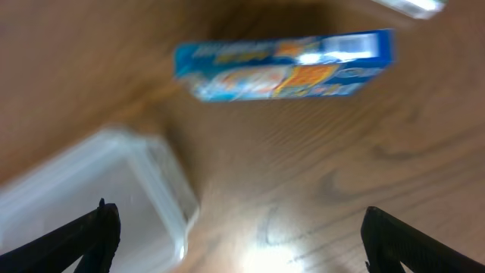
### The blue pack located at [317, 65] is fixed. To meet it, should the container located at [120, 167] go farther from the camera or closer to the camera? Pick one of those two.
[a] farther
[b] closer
b

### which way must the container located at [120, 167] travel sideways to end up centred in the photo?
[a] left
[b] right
b

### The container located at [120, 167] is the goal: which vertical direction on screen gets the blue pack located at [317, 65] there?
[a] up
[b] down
b

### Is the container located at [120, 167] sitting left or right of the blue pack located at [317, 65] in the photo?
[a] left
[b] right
a

